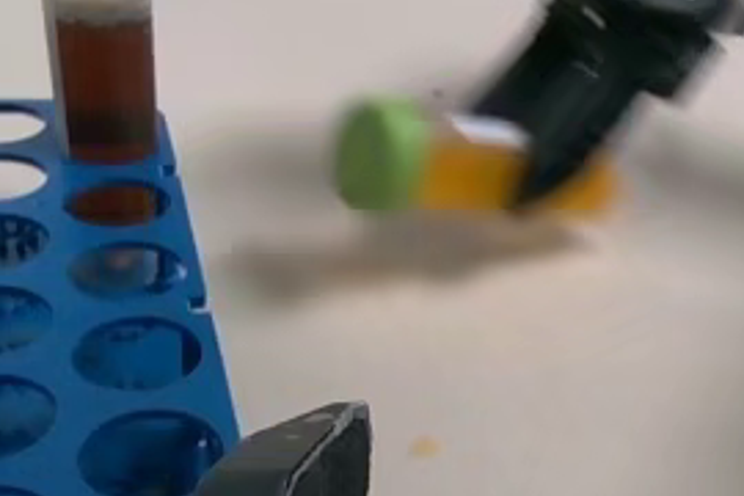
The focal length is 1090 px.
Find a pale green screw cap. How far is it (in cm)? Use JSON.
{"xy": [381, 141], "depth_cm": 32.2}
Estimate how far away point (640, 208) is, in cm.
42.7
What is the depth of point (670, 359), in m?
0.345
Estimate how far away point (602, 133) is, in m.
0.362
